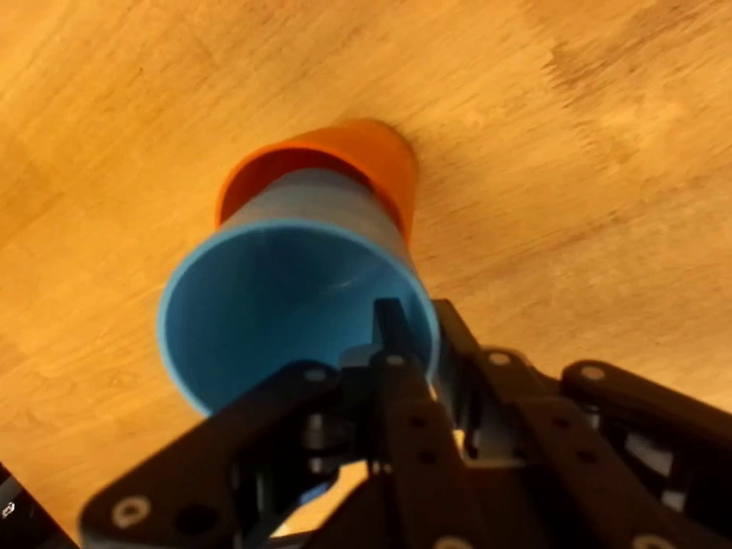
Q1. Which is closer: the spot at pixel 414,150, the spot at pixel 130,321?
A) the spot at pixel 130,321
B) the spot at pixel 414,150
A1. B

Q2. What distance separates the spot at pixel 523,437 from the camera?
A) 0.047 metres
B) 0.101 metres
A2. B

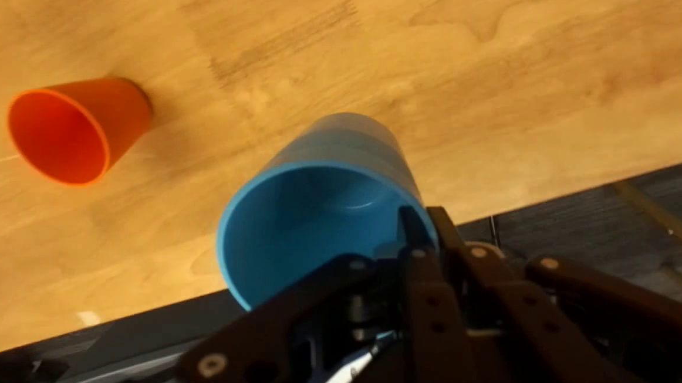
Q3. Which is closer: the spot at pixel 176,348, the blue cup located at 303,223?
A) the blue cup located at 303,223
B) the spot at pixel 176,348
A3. A

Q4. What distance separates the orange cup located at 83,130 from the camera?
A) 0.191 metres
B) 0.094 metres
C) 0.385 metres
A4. C

